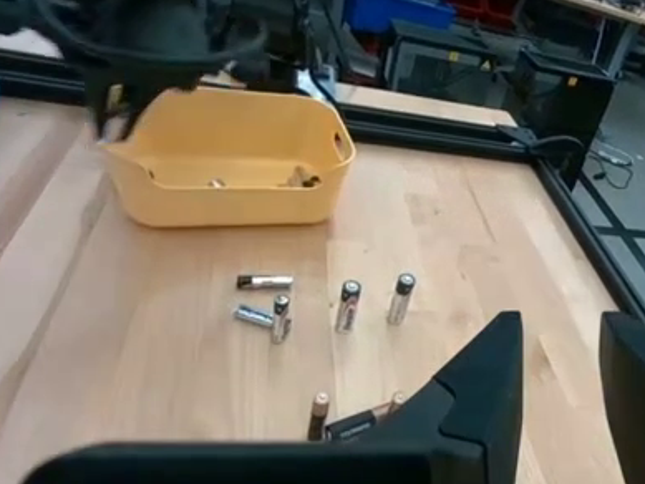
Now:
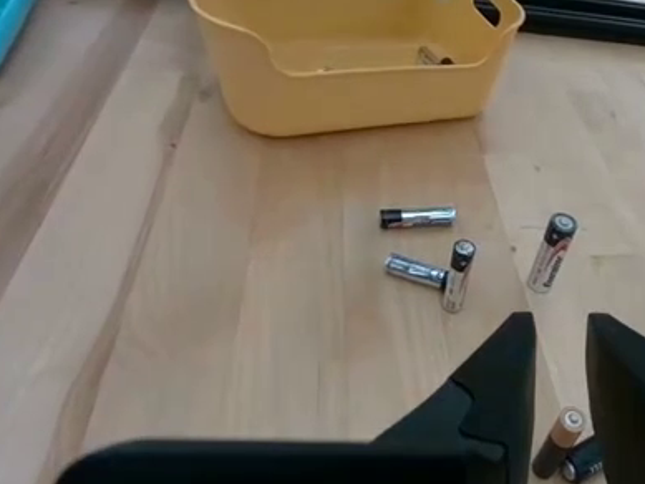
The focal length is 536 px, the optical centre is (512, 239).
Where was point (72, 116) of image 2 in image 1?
[13, 204]
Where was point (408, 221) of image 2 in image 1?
[257, 284]
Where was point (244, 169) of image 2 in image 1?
[142, 246]
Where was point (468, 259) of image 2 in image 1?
[283, 307]
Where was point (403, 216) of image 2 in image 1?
[254, 280]
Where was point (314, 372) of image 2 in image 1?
[172, 377]
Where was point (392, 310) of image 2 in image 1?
[234, 342]
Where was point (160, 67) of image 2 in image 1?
[86, 167]
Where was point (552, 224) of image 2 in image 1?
[345, 287]
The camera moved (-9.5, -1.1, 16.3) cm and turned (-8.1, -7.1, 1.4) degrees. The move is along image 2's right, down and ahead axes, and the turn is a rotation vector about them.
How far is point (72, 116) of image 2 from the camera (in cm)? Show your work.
Same point in image 1: (13, 204)
Lens distortion: too large to triangulate
Depth by eye ~ 30.9 cm
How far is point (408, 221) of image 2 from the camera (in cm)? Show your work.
Same point in image 1: (257, 284)
Lens distortion: small
Without the rotation = (257, 284) rotated by (8.1, 7.1, -1.4) degrees = (335, 213)
Disparity in x = 335 - 408 = -73 px
Pixels from centre = 335 - 512 = -177 px
Depth = (focal length * move right - pixels from centre * move ahead) / disparity = (536 * (-9.5) - (-177) * 16.3) / (-73) = (-5092 - (-2885.1)) / (-73) = -2206.9 / (-73) = 30.2 cm
